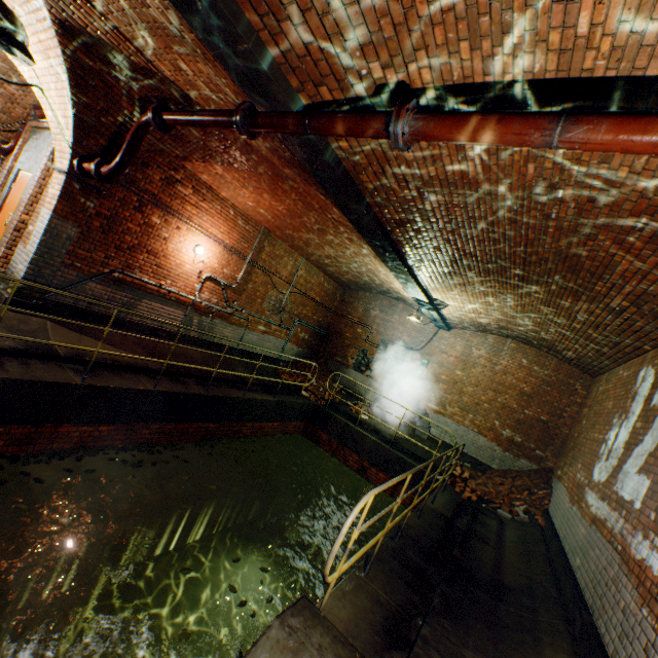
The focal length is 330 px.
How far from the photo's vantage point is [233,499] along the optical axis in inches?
383

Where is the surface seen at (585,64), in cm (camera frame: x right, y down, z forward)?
(177, -182, 227)

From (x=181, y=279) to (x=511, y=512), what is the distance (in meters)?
10.1

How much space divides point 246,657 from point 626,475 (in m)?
5.13

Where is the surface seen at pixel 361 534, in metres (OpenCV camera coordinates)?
(0.96, 6.07, 9.73)

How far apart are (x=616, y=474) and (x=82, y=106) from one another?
9.91 m

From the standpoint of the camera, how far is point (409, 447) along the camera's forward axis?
420 inches

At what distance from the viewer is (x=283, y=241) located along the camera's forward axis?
34.9 feet

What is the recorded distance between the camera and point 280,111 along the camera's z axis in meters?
3.53

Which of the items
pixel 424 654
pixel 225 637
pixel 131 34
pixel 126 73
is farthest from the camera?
pixel 225 637

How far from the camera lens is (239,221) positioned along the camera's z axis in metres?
9.13

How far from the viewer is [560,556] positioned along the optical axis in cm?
526

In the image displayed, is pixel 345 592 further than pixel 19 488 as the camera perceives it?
No

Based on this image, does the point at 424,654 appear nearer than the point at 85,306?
Yes

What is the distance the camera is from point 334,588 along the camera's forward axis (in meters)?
3.38

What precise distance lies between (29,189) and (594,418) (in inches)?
528

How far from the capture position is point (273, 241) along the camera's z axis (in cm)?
1040

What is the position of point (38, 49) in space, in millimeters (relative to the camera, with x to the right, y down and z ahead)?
(-4355, -4186, 4934)

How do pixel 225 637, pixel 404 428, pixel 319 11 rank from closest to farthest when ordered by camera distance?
pixel 319 11 → pixel 225 637 → pixel 404 428

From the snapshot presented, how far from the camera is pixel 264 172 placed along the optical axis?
6.63 metres

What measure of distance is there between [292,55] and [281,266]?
8.21m

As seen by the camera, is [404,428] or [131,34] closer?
[131,34]

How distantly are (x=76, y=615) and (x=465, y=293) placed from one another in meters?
10.5
